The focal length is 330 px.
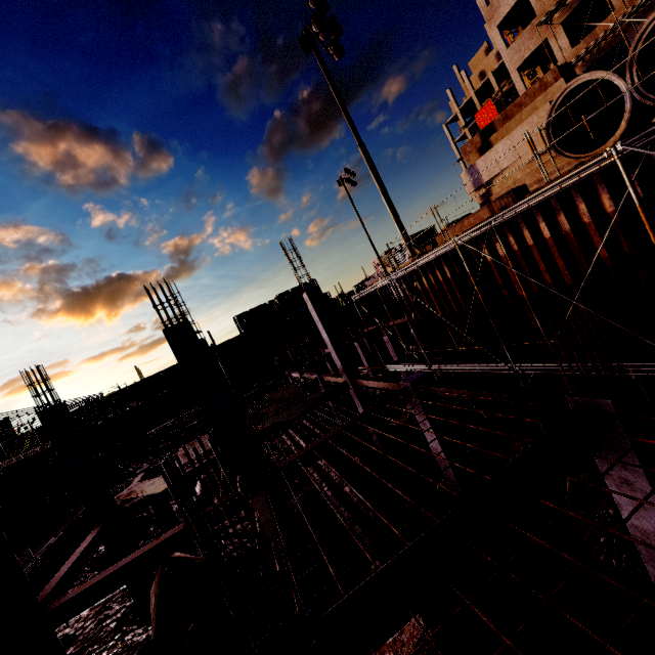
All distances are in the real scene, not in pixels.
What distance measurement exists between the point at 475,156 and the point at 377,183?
13.4ft

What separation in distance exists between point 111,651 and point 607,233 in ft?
58.2

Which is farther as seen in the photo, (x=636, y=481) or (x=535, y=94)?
(x=535, y=94)

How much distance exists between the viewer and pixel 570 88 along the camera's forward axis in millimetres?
7266

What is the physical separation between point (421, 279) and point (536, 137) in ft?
19.9

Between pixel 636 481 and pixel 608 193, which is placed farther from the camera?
pixel 608 193

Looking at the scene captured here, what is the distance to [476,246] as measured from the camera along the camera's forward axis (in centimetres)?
1074

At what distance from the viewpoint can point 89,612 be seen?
12.9m

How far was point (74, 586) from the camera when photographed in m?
15.7

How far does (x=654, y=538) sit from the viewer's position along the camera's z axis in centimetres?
459

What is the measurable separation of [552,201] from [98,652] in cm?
1841

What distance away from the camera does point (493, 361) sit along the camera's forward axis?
1030 cm

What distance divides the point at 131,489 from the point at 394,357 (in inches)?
584

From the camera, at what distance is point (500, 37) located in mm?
28516

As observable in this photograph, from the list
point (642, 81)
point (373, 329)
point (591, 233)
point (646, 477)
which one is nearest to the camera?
point (646, 477)

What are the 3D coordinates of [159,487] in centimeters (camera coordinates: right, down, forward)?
(-586, 558, 1141)

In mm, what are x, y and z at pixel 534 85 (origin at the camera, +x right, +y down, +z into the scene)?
(6966, -8135, 11008)

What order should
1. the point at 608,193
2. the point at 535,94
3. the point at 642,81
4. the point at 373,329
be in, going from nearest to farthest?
the point at 642,81 → the point at 608,193 → the point at 535,94 → the point at 373,329

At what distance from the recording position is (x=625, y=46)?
1005 inches

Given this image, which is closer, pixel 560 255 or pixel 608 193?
pixel 608 193

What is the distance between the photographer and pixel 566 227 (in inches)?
316

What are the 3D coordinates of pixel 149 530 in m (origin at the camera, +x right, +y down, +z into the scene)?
(-9.06, 10.36, 16.70)

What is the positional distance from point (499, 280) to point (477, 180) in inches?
211
